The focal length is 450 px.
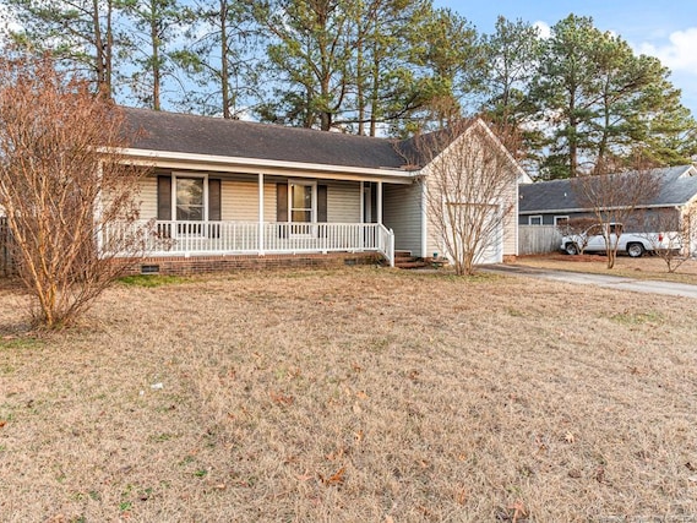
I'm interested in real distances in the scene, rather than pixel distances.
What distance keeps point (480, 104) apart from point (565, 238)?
13.6 meters

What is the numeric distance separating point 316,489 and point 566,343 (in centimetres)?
418

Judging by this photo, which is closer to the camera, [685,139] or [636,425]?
[636,425]

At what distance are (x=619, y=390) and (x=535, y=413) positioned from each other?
3.58 ft

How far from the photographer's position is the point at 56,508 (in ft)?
7.55

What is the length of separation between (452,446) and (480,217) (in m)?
9.59

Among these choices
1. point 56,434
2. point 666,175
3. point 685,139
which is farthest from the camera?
point 685,139

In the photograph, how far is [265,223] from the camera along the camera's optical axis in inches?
524

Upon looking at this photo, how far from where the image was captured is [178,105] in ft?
75.3

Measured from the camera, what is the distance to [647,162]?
55.6 feet

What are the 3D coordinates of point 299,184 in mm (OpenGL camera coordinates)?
(-1639, 2574, -15100)

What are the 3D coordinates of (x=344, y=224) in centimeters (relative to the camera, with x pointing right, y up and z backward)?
(-12, 116, -1439)

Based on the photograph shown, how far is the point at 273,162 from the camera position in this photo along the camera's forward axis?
42.0 feet

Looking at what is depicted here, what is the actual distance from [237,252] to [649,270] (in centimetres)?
1321

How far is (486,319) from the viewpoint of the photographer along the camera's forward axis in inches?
271

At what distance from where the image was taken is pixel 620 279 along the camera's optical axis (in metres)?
12.2

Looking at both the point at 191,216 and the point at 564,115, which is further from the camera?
the point at 564,115

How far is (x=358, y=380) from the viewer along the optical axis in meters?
4.24

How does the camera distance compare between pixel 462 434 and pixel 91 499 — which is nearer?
pixel 91 499

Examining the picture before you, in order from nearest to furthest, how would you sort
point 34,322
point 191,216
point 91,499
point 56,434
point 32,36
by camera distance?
point 91,499 < point 56,434 < point 34,322 < point 191,216 < point 32,36

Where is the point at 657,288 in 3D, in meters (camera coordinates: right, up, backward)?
(7.05, -0.62, -10.59)

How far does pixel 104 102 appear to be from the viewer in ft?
22.8

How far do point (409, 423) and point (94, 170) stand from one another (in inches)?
186
